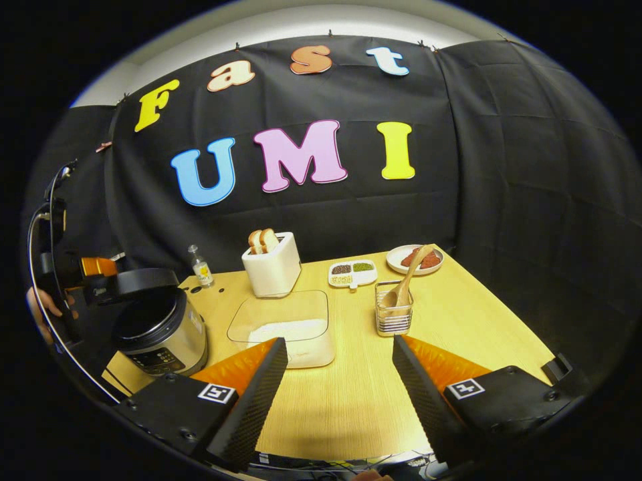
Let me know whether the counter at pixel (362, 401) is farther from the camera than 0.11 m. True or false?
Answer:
True
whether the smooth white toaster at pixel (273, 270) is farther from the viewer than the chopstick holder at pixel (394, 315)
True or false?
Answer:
True
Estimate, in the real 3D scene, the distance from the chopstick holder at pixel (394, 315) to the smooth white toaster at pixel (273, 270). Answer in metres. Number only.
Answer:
0.366
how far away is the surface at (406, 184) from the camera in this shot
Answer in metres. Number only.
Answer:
0.898
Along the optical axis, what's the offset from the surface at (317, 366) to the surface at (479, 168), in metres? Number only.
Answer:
0.437
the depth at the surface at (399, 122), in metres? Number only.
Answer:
0.808
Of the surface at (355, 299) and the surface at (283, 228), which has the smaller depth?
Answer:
surface at (355, 299)
